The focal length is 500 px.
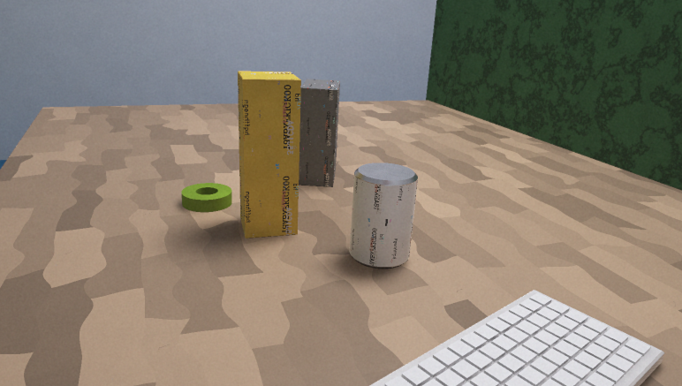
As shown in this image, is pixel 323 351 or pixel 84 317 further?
pixel 84 317

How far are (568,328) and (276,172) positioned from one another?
367 mm

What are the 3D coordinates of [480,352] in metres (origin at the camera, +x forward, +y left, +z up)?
(0.428, -0.118, -0.136)

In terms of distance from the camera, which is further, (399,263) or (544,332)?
(399,263)

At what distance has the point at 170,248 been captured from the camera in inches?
24.16

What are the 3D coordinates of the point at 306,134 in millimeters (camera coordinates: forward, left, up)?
(817, 55, 94)

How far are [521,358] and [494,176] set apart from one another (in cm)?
57.1

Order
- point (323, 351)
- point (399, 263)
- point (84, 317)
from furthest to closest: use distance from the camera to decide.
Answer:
1. point (399, 263)
2. point (84, 317)
3. point (323, 351)

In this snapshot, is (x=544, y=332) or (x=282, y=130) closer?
(x=544, y=332)

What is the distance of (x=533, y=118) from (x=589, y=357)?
36.93 inches

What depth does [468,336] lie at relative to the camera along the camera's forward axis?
45.0 centimetres

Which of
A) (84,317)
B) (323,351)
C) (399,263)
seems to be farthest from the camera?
(399,263)

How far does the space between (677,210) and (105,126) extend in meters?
1.148

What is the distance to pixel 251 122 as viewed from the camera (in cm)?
59.9

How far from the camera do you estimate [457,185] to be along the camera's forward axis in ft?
2.911

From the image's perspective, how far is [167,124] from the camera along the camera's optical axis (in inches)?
46.94

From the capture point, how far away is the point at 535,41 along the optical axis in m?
1.235

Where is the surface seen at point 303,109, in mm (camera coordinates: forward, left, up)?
(803, 60, 134)

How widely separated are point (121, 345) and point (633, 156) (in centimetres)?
99.3

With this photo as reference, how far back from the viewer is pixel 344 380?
1.358 feet

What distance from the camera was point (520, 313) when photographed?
488 mm

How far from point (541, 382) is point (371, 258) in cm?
23.5

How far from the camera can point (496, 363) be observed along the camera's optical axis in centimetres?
41.6
